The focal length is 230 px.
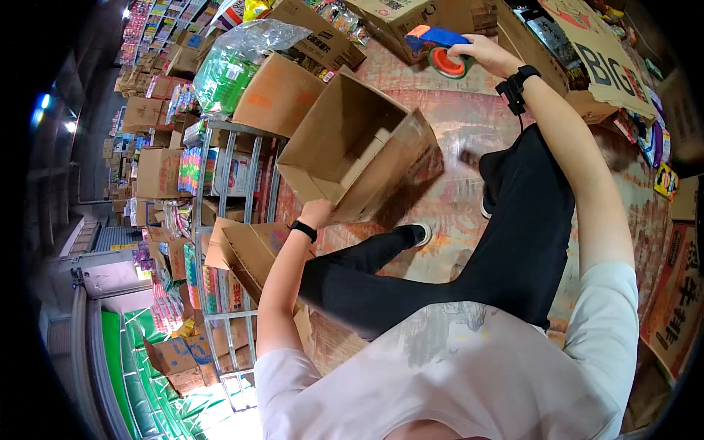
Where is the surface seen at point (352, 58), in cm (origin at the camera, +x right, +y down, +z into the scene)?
(-9.4, -85.8, 91.8)

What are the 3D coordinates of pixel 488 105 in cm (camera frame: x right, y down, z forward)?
(49.1, -49.9, 74.0)

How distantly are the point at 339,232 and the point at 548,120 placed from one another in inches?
38.86

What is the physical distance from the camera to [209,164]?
1.030 meters

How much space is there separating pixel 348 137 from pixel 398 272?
635 mm

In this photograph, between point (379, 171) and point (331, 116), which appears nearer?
point (379, 171)

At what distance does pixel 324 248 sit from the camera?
116.6 cm

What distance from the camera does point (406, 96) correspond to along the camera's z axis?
2.948 feet

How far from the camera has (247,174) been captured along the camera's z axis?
1227 millimetres

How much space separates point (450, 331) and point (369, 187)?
48.7 centimetres

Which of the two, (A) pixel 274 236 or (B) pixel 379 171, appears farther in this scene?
(A) pixel 274 236

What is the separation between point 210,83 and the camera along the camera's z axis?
1.667 ft

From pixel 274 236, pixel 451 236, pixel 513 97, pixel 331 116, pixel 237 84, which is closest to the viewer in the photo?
pixel 513 97

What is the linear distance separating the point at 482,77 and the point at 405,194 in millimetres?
639

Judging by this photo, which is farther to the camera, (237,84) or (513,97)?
(237,84)

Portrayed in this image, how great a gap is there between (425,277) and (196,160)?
1395mm

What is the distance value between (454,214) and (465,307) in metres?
0.561

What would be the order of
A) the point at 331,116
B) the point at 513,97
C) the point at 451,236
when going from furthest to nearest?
the point at 451,236 → the point at 331,116 → the point at 513,97

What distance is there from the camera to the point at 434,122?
857 mm

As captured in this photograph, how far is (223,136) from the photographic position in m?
1.007

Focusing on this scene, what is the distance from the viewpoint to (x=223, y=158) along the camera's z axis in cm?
103.3

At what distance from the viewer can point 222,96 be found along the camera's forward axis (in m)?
0.519

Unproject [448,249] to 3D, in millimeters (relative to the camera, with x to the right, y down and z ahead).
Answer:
(315, 96, 871)
